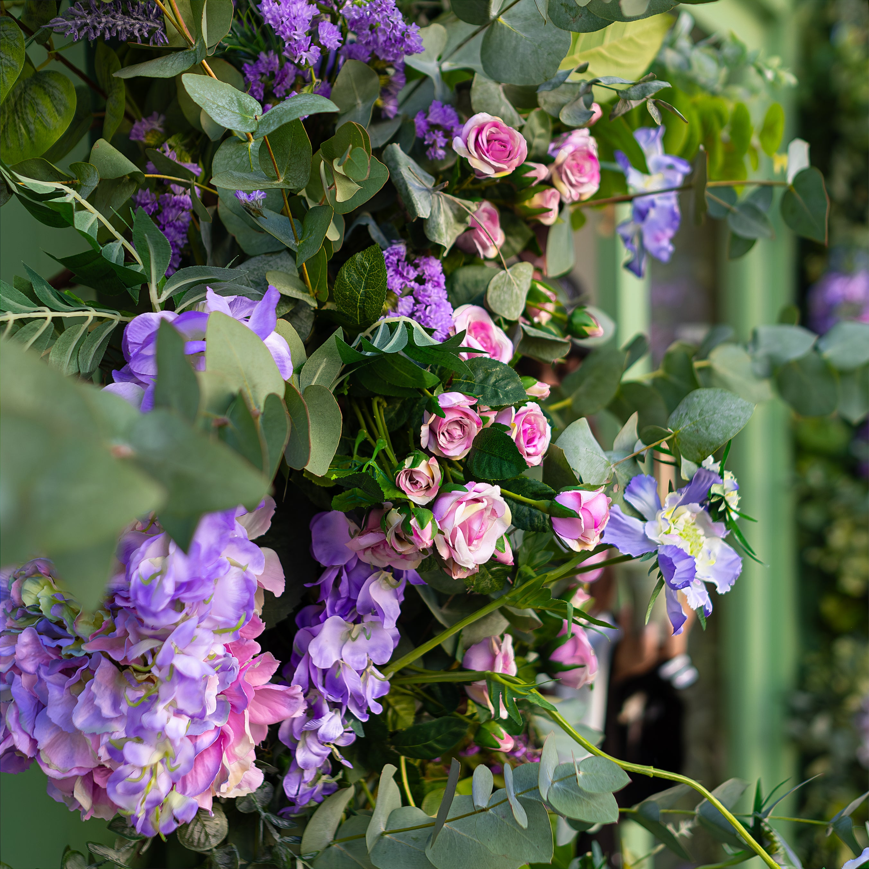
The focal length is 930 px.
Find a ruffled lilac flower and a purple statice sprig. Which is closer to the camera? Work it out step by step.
Ruffled lilac flower: pixel (194, 337), depth ≈ 41.4 cm
Purple statice sprig: pixel (437, 128), depth ≈ 54.7 cm
Compare the depths: 41.4 < 54.7
Closer to the camera: ruffled lilac flower
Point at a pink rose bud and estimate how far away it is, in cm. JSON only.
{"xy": [470, 527], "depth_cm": 45.6}
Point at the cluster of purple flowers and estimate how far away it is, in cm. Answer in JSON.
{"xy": [339, 654], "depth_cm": 48.5}
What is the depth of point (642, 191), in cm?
67.0
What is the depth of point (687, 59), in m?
0.78
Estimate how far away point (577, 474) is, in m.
0.51
